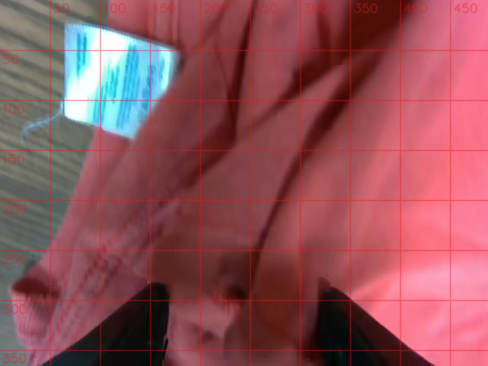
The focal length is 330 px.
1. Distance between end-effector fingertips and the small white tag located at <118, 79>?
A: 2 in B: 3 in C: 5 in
B
